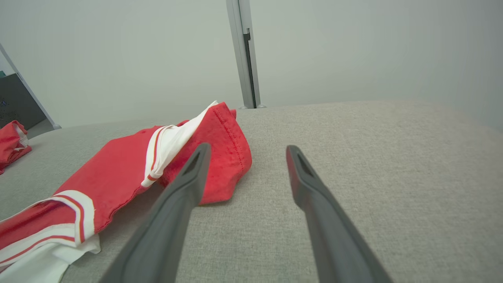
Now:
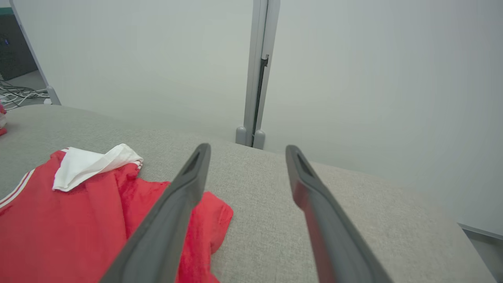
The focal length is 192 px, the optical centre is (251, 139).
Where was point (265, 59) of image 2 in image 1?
[247, 34]
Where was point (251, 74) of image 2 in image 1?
[238, 53]
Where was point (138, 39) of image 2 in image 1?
[129, 52]
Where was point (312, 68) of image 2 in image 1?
[291, 29]
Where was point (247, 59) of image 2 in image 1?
[231, 39]
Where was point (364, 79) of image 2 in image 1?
[342, 24]
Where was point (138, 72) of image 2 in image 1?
[135, 84]
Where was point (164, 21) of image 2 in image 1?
[148, 28]
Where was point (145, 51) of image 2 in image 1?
[138, 61]
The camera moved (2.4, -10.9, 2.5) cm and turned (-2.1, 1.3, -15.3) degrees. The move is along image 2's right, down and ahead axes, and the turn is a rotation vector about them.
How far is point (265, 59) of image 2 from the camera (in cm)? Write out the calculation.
Same point in image 1: (247, 34)
Lens distortion: small
Corrected for the turn = (247, 34) rotated by (2.1, -1.3, 15.3) degrees = (272, 27)
Shift in y = 27 − 59 = -32 px
Pixels from centre = 27 − 139 = -112 px
Depth = (focal length × move down − pixels from centre × move ahead) / shift = (192 × (-10.9) − (-112) × 2.5) / (-32) = (-2092.8 − (-280)) / (-32) = -1812.8 / (-32) = 56.6 cm
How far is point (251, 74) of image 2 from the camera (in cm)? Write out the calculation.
Same point in image 1: (238, 53)
Lens distortion: small
Corrected for the turn = (238, 53) rotated by (2.1, -1.3, 15.3) degrees = (258, 43)
Shift in y = 43 − 74 = -31 px
Pixels from centre = 43 − 139 = -96 px
Depth = (focal length × move down − pixels from centre × move ahead) / shift = (192 × (-10.9) − (-96) × 2.5) / (-31) = (-2092.8 − (-240)) / (-31) = -1852.8 / (-31) = 59.8 cm
